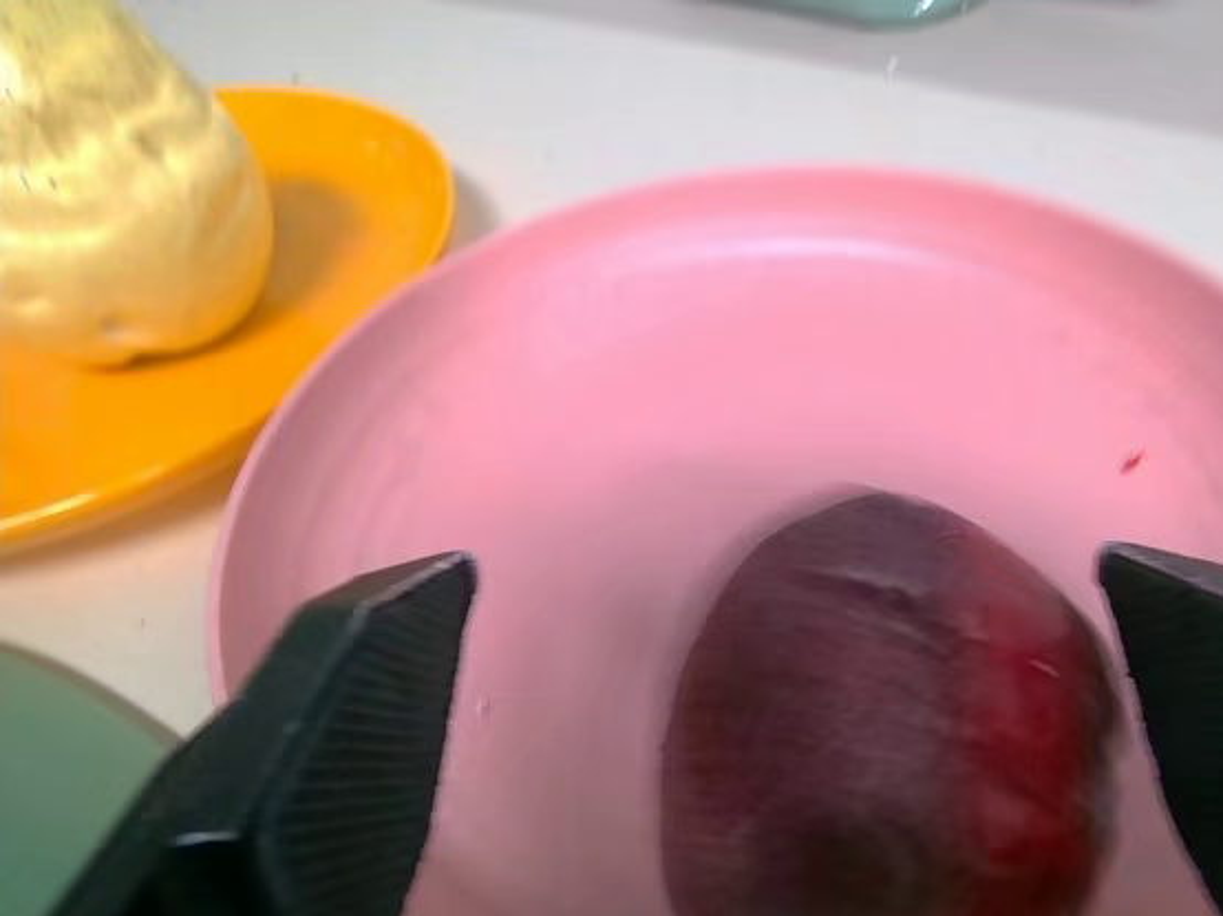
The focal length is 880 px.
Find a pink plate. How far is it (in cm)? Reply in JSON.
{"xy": [552, 356], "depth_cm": 19.8}
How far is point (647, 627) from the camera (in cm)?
14.8
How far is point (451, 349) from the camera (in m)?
0.192
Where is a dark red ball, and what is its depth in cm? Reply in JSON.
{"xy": [897, 760], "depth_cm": 8.7}
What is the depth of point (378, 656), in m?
0.074
